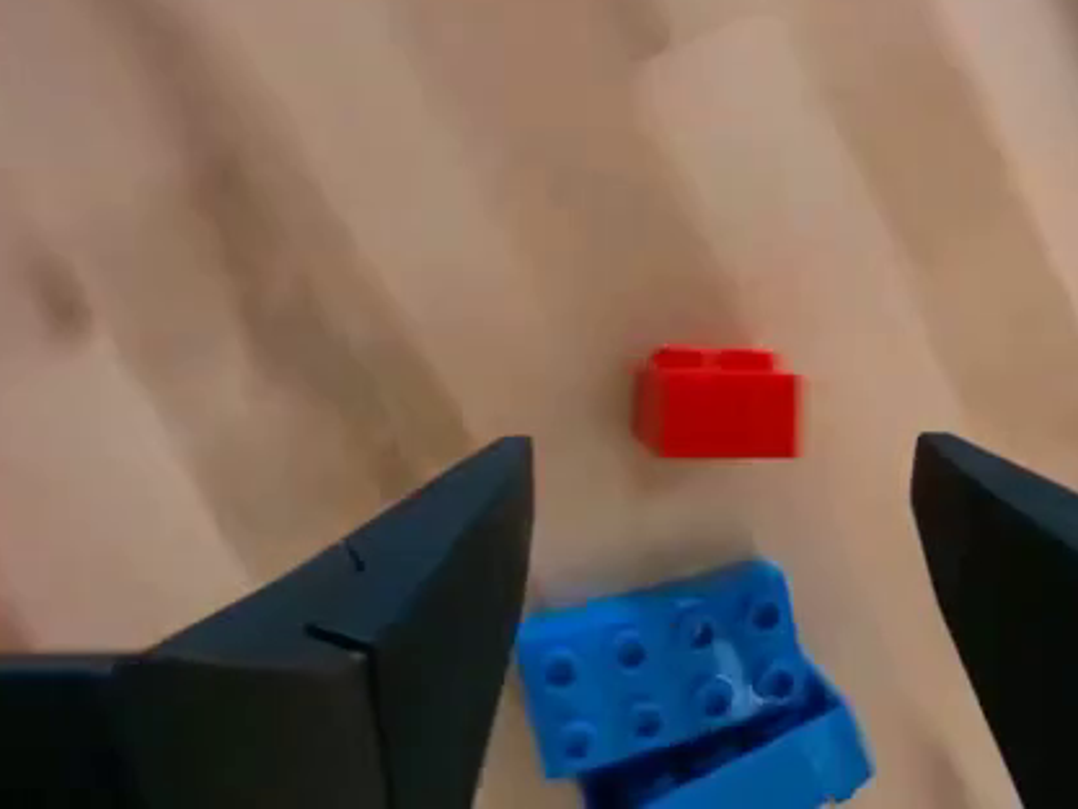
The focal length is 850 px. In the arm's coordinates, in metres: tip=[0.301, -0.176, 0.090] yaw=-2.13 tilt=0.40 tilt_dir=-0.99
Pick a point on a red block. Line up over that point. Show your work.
Red block: at (717, 399)
Spot straight below the gripper: (652, 425)
Offset right in the picture ≈ 0.014 m
Offset up in the picture ≈ 0.006 m
Picture right, in the arm's axes = (cos(yaw), sin(yaw)) = (cos(-2.13), sin(-2.13)) = (-0.531, -0.848)
Picture up, in the arm's axes = (-sin(yaw), cos(yaw)) = (0.848, -0.531)
Move = offset right × picture right + offset up × picture up = 0.014 × (-0.531, -0.848) + 0.006 × (0.848, -0.531) = (-0.002, -0.015) m
New position = tip + move = (0.301, -0.176) + (-0.002, -0.015) = (0.299, -0.191) m
Length of the move = √((-0.002)² + (-0.015)²) = 0.015 m
Already lined up (within 0.02 m)? 0.015 < 0.02, so yes
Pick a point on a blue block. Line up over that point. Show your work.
Blue block: at (660, 665)
Spot straight below the gripper: (652, 425)
Offset right in the picture ≈ 0.003 m
Offset up in the picture ≈ -0.054 m
Picture right, in the arm's axes = (cos(yaw), sin(yaw)) = (cos(-2.13), sin(-2.13)) = (-0.531, -0.848)
Picture up, in the arm's axes = (-sin(yaw), cos(yaw)) = (0.848, -0.531)
Move = offset right × picture right + offset up × picture up = 0.003 × (-0.531, -0.848) + (-0.054) × (0.848, -0.531) = (-0.047, 0.026) m
New position = tip + move = (0.301, -0.176) + (-0.047, 0.026) = (0.254, -0.150) m
Length of the move = √((-0.047)² + 0.026²) = 0.054 m
Already lined up (within 0.02 m)? 0.054 ≥ 0.02, so no
